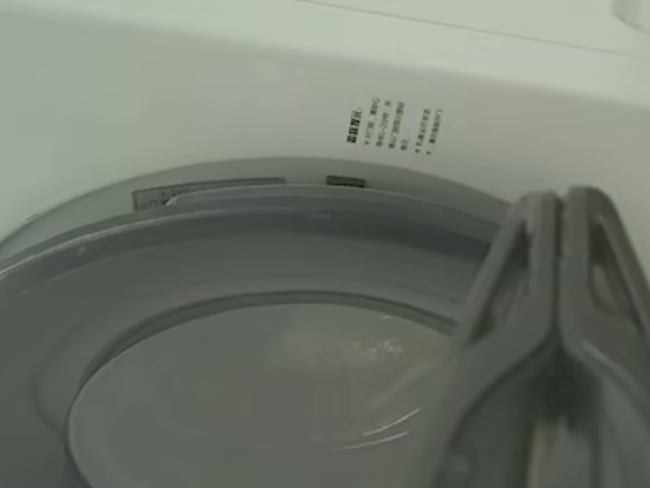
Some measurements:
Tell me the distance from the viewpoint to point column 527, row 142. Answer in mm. 430 millimeters
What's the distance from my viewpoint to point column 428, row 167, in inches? 17 inches
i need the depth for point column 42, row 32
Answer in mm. 398 millimeters
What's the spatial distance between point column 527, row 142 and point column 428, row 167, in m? 0.05 meters
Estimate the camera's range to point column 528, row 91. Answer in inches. 16 inches
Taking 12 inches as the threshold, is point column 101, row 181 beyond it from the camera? Yep
